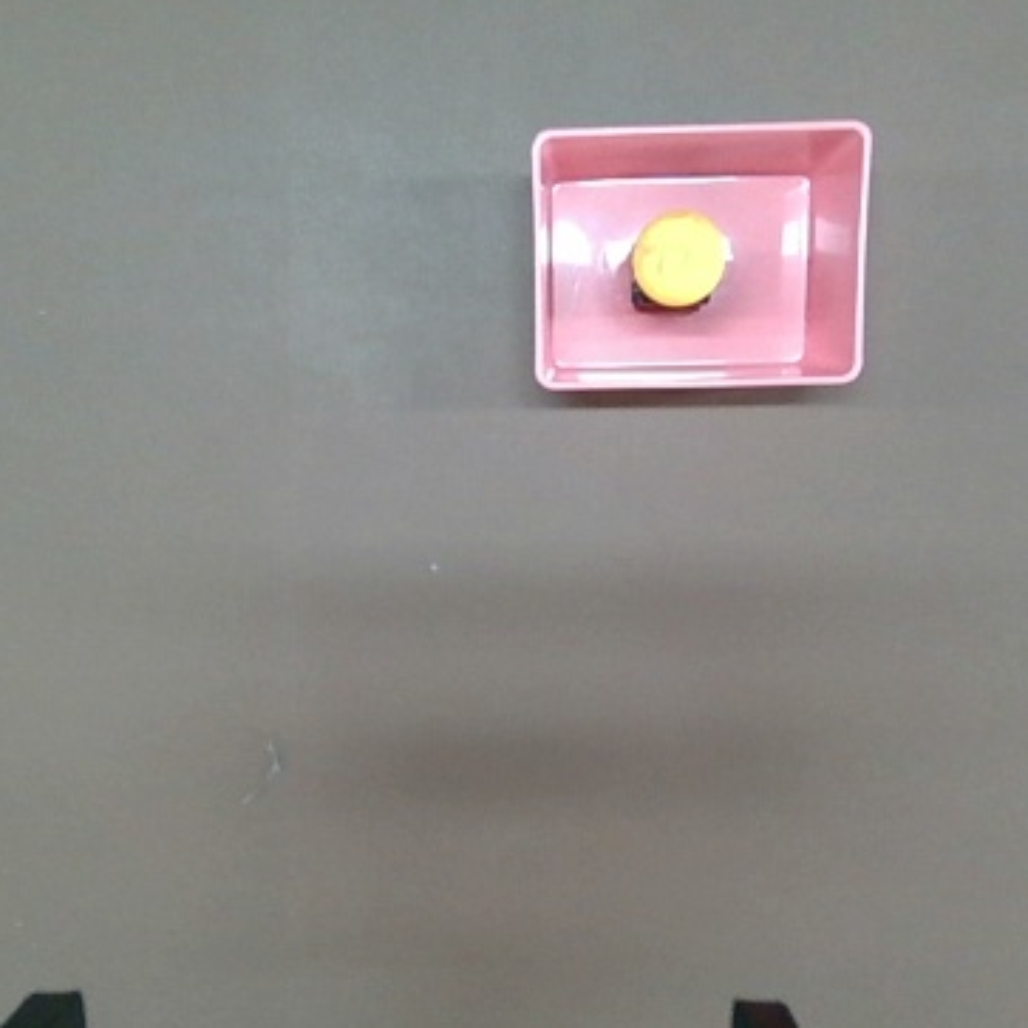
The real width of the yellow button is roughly 3.9 cm.
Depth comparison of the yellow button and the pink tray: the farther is the pink tray.
